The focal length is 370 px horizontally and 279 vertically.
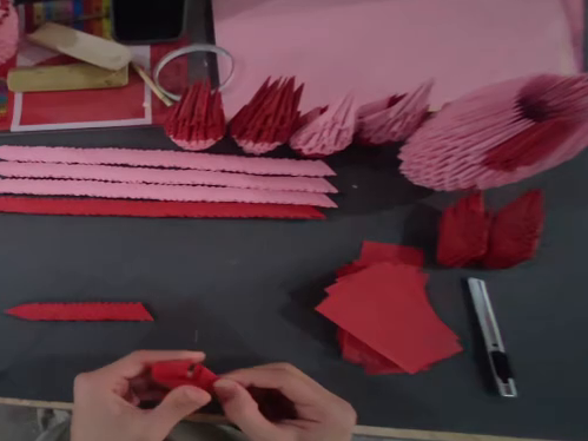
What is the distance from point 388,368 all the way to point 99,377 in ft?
0.806

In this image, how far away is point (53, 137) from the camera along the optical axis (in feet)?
1.138

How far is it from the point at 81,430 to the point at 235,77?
0.454 meters

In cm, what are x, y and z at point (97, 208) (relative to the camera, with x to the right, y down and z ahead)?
(-18.3, -2.2, 33.9)

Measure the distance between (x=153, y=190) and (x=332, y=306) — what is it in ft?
0.699

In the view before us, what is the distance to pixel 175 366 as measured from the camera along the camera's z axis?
0.838 ft

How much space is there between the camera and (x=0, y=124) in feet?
1.097

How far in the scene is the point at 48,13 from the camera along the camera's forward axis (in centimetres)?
38.7

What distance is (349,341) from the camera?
0.369 meters

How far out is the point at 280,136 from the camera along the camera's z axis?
0.367 m

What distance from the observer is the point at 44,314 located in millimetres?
289

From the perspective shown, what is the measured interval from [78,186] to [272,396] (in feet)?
0.992

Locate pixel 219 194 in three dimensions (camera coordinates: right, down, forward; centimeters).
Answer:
(-6.9, -3.6, 38.0)

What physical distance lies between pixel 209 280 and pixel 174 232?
7.0 cm

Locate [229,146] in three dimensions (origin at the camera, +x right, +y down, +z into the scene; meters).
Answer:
(-0.062, -0.099, 0.399)

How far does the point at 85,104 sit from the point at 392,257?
1.199ft

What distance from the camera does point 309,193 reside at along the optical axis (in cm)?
40.4

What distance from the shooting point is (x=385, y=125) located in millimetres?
399
